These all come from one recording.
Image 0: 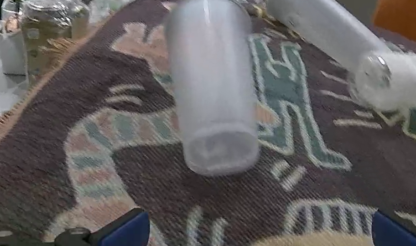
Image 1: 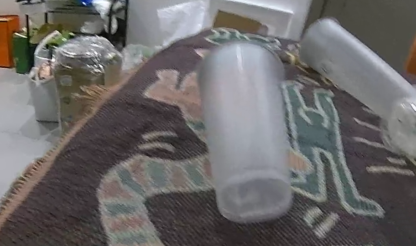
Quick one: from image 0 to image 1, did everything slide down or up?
Down

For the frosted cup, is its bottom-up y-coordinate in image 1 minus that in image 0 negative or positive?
Negative

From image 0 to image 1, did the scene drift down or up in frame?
Down

